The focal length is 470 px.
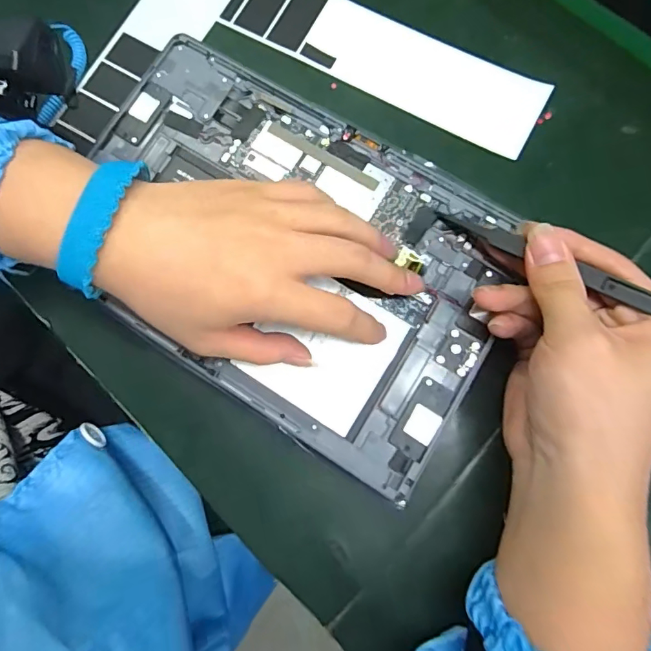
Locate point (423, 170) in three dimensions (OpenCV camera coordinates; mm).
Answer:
(55, -92, 269)

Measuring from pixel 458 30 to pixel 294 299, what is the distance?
0.242 metres

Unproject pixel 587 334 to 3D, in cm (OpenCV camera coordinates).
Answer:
(10.8, 0.1, 21.0)

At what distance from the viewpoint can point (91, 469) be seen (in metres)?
0.287

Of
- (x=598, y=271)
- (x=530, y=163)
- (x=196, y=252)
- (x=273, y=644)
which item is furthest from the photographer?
(x=273, y=644)

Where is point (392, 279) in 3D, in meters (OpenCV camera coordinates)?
(0.033, -0.026, 0.243)

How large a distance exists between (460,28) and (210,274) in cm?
25.6

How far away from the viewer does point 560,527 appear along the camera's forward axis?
222 mm

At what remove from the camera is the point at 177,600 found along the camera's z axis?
0.851ft

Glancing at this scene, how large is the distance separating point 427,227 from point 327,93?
122 millimetres

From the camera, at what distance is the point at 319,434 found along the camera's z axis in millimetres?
259

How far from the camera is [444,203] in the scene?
0.272m

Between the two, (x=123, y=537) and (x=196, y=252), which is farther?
(x=123, y=537)

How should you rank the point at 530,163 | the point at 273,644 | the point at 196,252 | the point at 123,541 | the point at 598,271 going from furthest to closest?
1. the point at 273,644
2. the point at 530,163
3. the point at 123,541
4. the point at 598,271
5. the point at 196,252

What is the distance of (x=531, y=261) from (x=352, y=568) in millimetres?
188

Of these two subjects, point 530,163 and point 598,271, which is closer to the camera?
point 598,271

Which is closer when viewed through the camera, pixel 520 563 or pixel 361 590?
pixel 520 563

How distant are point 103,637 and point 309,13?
0.377m

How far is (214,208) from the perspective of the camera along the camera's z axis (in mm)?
212

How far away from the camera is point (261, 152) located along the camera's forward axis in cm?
27.0

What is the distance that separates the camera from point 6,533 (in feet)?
0.823

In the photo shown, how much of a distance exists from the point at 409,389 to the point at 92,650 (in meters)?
0.186

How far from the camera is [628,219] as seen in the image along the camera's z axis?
0.304 meters
